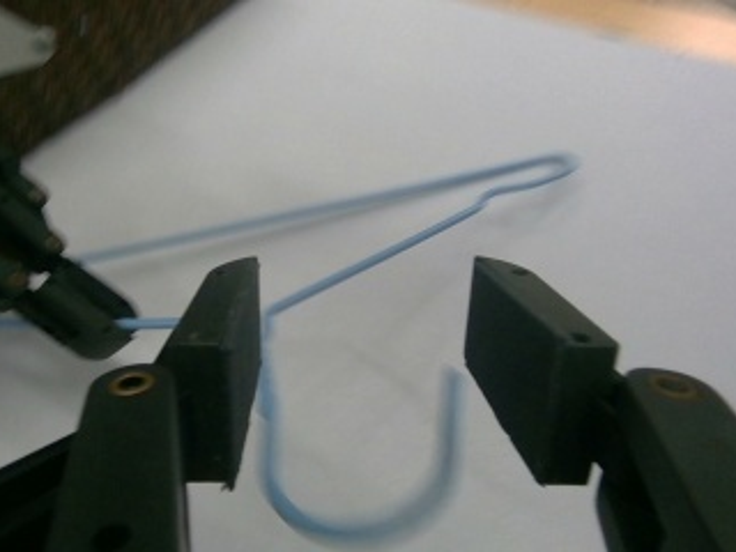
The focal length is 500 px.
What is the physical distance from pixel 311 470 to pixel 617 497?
160mm

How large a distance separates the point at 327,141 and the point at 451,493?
0.718 feet

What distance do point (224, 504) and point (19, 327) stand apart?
15.1cm

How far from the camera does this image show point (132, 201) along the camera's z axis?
0.978ft

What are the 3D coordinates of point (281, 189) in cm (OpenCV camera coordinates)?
(-5.3, -5.2, 30.0)

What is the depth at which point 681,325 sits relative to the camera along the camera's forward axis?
247 mm

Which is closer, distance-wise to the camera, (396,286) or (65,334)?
(65,334)

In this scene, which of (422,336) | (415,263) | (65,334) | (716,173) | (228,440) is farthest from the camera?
(716,173)

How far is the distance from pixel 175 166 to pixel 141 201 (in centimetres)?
3.3

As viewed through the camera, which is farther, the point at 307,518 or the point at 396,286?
the point at 396,286

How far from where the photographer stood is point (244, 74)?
0.36m

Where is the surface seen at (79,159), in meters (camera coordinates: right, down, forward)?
(-0.195, -0.079, 0.319)

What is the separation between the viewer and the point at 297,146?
1.052ft

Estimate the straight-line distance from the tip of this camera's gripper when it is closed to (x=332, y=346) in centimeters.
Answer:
13.4

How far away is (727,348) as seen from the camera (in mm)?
240

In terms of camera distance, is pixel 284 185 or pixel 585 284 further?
pixel 284 185

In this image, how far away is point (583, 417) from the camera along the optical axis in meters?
0.08

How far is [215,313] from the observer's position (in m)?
0.08

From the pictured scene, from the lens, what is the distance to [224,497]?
205mm

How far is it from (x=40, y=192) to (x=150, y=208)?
94 millimetres

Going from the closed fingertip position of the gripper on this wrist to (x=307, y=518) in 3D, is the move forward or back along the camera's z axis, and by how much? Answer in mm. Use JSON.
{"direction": "forward", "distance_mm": 88}

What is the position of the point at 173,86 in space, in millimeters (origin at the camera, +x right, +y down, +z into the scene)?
(-145, -142, 359)

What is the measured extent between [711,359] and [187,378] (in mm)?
244

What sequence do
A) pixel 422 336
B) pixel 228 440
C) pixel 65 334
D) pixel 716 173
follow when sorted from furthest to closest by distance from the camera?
pixel 716 173, pixel 422 336, pixel 65 334, pixel 228 440

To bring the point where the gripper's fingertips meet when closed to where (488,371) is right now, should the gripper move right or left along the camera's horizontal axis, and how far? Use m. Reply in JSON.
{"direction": "right", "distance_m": 0.026}

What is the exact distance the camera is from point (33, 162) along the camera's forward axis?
317 millimetres

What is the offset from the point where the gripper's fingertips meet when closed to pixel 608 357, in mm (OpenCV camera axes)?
(38, 4, -36)
